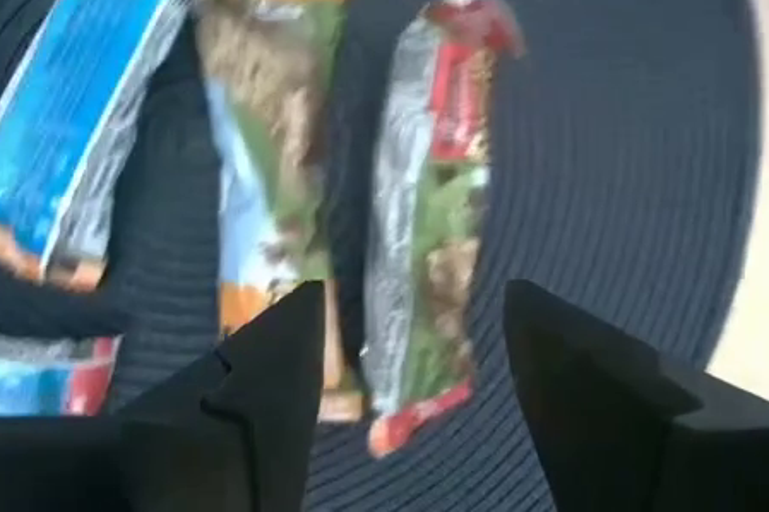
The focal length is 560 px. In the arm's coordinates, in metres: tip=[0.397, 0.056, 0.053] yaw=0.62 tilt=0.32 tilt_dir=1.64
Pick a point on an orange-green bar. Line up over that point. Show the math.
Orange-green bar: at (271, 153)
Going straight down, the gripper lands at: (376, 262)
Error right in the image ≈ -0.028 m
Error up in the image ≈ 0.029 m
Image right, in the arm's axes = (cos(yaw), sin(yaw)) = (cos(0.62), sin(0.62)) = (0.814, 0.581)
Image up, in the arm's axes = (-sin(yaw), cos(yaw)) = (-0.581, 0.814)
Move = error right * image right + error up * image up = -0.028 * (0.814, 0.581) + 0.029 * (-0.581, 0.814) = (-0.040, 0.007) m
Target = tip + move = (0.397, 0.056) + (-0.040, 0.007) = (0.357, 0.063) m
Length of the move = sqrt((-0.040)^2 + 0.007^2) = 0.041 m
Lined up to begin with (within 0.02 m)? 0.041 >= 0.02, so no
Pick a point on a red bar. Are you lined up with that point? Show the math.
Red bar: at (432, 204)
Going straight down, the gripper lands at: (376, 262)
Error right in the image ≈ 0.015 m
Error up in the image ≈ 0.015 m
Image right, in the arm's axes = (cos(yaw), sin(yaw)) = (cos(0.62), sin(0.62)) = (0.814, 0.581)
Image up, in the arm's axes = (-sin(yaw), cos(yaw)) = (-0.581, 0.814)
Move = error right * image right + error up * image up = 0.015 * (0.814, 0.581) + 0.015 * (-0.581, 0.814) = (0.003, 0.021) m
Target = tip + move = (0.397, 0.056) + (0.003, 0.021) = (0.400, 0.077) m
Length of the move = sqrt(0.003^2 + 0.021^2) = 0.021 m
Lined up (within 0.02 m)? 0.021 >= 0.02, so no
